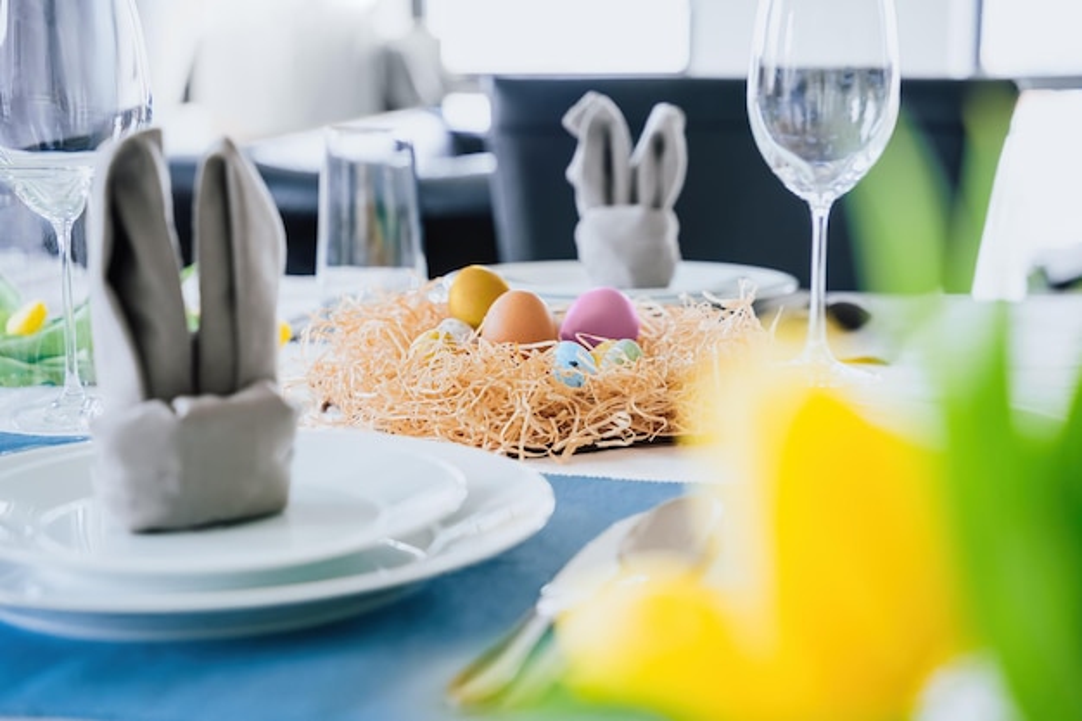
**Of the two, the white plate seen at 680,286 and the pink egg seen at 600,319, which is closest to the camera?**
The pink egg is closer to the camera.

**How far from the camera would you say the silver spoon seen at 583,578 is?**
About 0.91 m from the camera.

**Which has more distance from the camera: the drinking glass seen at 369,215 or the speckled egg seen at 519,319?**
the drinking glass

